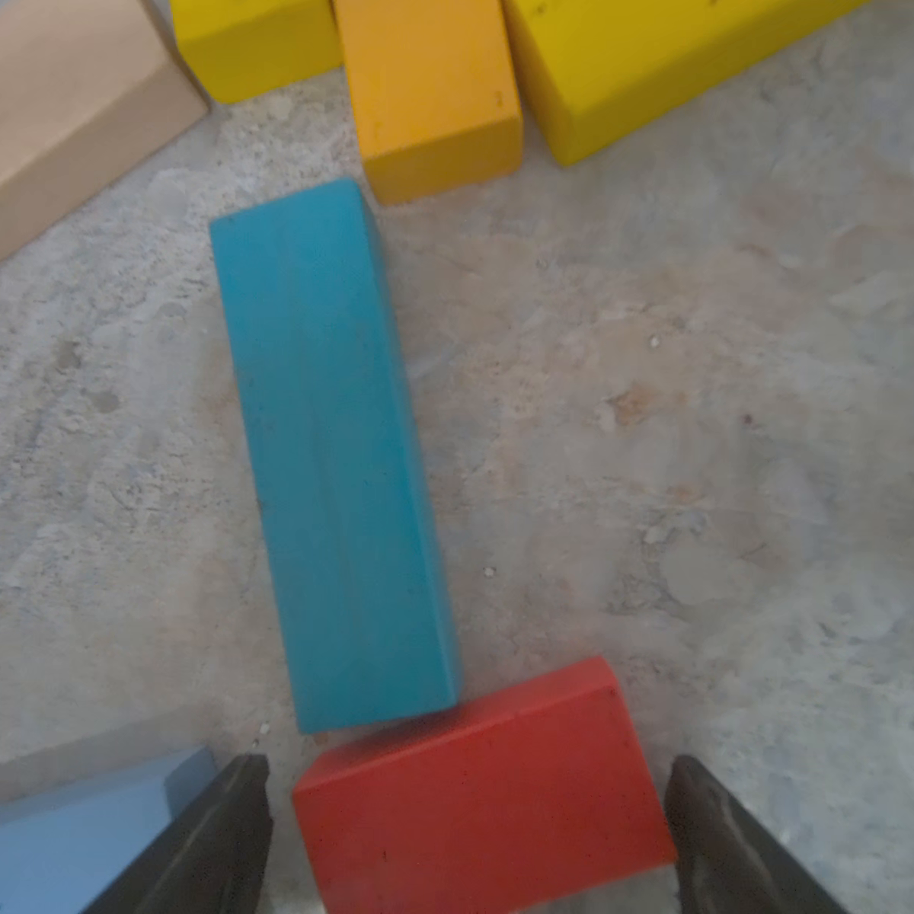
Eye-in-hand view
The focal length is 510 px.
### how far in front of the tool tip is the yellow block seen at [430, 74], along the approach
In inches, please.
1.9 in or so.

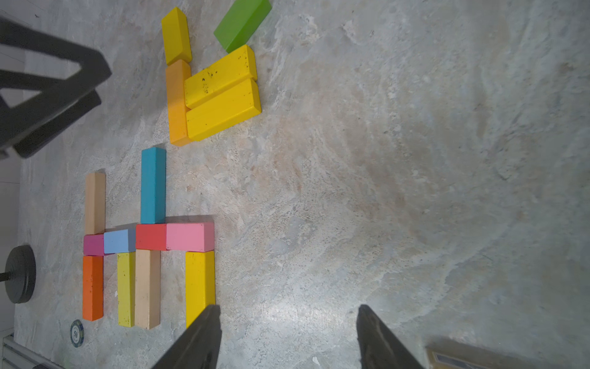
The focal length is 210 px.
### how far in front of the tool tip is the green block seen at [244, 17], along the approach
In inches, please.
7.7 in or so.

